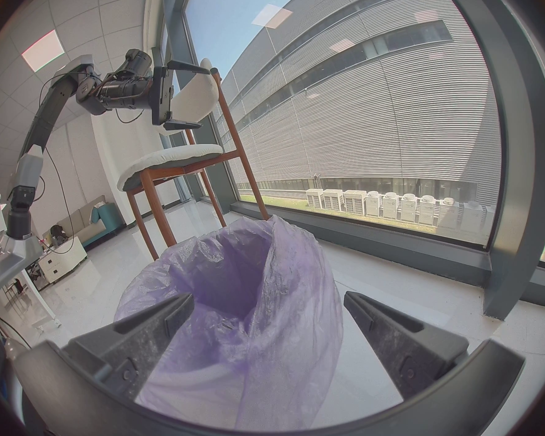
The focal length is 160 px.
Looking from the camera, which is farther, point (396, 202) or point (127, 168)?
point (396, 202)

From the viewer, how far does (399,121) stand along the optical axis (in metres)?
0.29

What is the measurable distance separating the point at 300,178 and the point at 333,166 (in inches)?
7.04

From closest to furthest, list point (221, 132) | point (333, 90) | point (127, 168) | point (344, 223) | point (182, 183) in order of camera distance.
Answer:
point (127, 168) → point (333, 90) → point (344, 223) → point (221, 132) → point (182, 183)

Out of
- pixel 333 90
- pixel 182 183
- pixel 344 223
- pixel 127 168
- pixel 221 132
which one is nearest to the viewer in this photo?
pixel 127 168

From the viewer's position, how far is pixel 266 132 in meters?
0.70

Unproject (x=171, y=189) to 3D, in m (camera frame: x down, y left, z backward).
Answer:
(-0.600, 2.100, -2.950)

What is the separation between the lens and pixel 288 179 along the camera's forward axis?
28.86 inches

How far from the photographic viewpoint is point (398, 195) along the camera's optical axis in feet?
1.23

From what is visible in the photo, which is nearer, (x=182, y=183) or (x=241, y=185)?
(x=241, y=185)

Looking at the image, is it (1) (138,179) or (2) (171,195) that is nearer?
(1) (138,179)

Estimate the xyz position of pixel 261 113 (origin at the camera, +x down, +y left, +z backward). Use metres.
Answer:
(-0.493, 0.052, -0.673)

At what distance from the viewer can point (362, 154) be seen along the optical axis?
0.41 metres

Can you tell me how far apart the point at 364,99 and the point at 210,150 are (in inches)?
18.54

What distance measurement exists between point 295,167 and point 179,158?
457 millimetres

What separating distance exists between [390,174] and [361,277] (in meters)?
0.29

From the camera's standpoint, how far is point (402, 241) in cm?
35.7

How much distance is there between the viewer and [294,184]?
71.6cm

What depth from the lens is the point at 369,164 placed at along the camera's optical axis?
411mm

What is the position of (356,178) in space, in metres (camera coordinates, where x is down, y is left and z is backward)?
(-0.125, -0.266, -0.464)

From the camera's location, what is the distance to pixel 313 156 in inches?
22.17

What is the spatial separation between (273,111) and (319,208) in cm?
46.0

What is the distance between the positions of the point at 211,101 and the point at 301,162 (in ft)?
1.41
